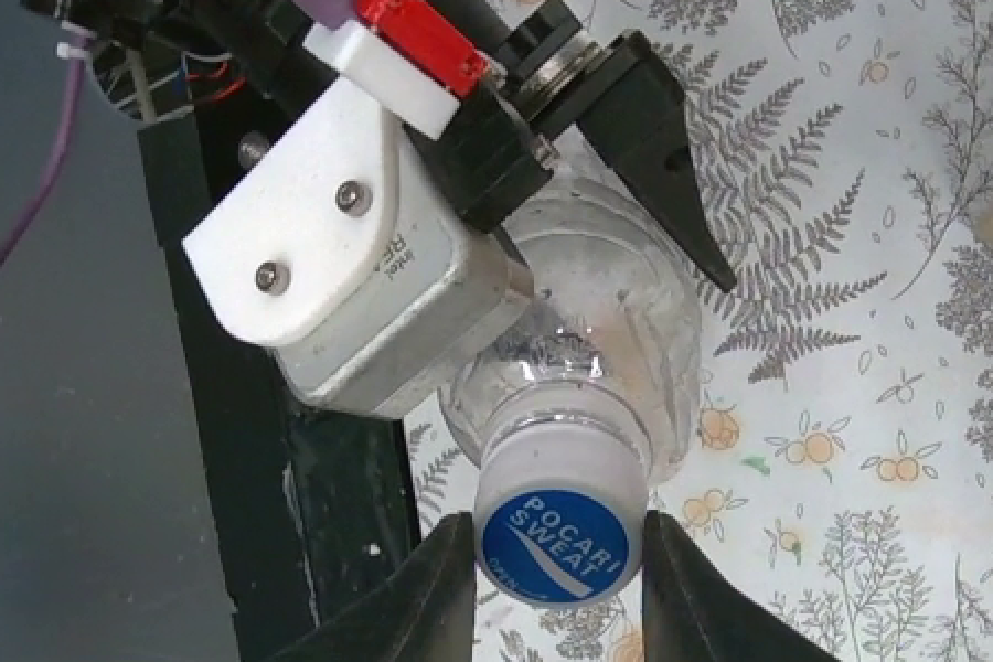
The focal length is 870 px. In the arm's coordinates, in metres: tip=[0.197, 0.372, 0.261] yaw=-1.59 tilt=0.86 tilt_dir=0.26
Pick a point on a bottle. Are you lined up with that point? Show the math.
Bottle: at (572, 413)
Spot straight below the gripper: (562, 533)
Offset right in the picture ≈ 0.002 m
Offset up in the picture ≈ 0.020 m
Picture right, in the arm's axes = (cos(yaw), sin(yaw)) = (cos(-1.59), sin(-1.59)) = (-0.019, -1.000)
Picture up, in the arm's axes = (-sin(yaw), cos(yaw)) = (1.000, -0.019)
Move = offset right · picture right + offset up · picture up = 0.002 · (-0.019, -1.000) + 0.020 · (1.000, -0.019) = (0.020, -0.002) m
Target = tip + move = (0.197, 0.372) + (0.020, -0.002) = (0.217, 0.370) m
Length of the move = √(0.020² + (-0.002)²) = 0.02010 m
Lined up (within 0.02 m)? 0.02010 ≥ 0.02, so no
